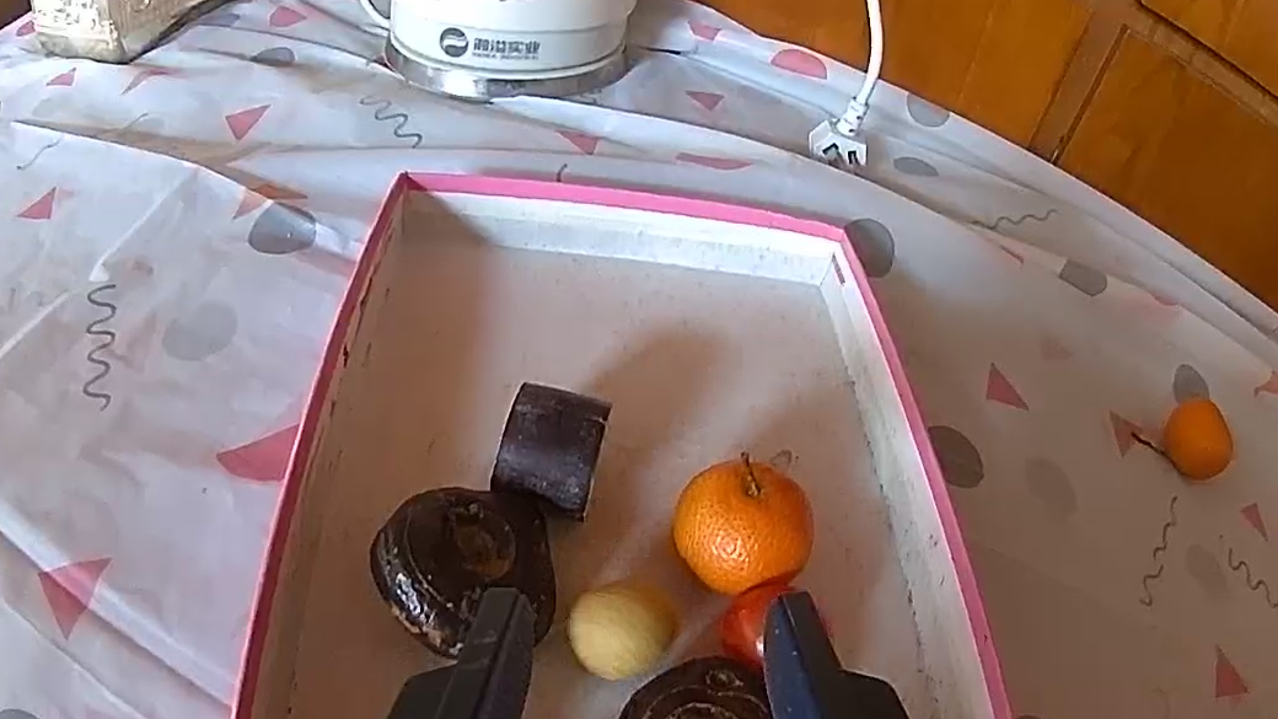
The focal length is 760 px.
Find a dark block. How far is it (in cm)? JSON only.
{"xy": [553, 441], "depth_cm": 19.5}
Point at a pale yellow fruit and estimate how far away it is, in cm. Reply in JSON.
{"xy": [619, 632], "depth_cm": 17.7}
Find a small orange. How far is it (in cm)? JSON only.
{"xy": [1198, 439], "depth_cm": 29.3}
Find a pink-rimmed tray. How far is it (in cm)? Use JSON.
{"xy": [945, 525], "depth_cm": 21.1}
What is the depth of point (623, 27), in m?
0.404
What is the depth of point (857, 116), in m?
0.370
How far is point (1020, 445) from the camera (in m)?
0.287
